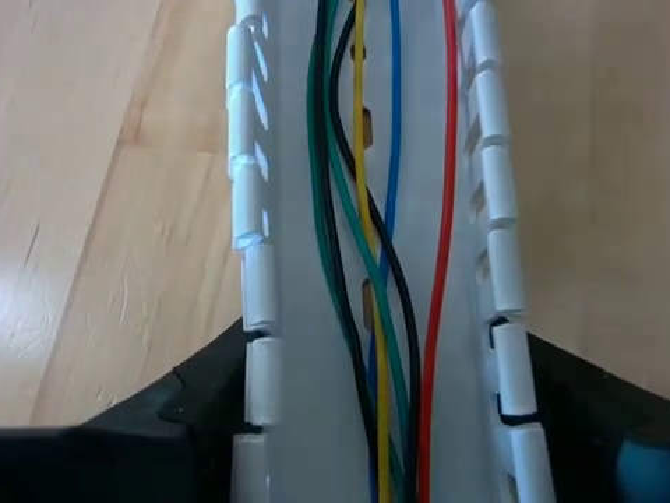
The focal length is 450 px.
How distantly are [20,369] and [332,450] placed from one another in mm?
86

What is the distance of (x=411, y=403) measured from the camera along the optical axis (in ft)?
0.315

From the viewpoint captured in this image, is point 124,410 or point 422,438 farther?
point 422,438

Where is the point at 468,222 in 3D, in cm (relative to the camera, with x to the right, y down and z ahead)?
(3.0, -0.6, 10.2)

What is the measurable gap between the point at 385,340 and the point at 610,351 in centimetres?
4.7

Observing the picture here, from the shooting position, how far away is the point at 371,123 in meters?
0.108

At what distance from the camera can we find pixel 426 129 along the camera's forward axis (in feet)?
0.355

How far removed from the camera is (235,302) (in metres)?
0.110

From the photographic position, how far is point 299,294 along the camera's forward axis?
100mm

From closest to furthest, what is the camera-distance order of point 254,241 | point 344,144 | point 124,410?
point 124,410, point 254,241, point 344,144

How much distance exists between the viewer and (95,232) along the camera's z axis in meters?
0.121

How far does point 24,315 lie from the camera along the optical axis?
120 millimetres

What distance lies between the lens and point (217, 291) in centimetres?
11.2

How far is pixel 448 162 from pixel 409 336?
41mm

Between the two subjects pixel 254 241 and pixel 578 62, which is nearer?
pixel 254 241

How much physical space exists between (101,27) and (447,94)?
4.15 inches

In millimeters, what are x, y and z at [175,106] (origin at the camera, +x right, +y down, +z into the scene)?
(-44, -40, 125)

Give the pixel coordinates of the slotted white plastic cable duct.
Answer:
(423,182)
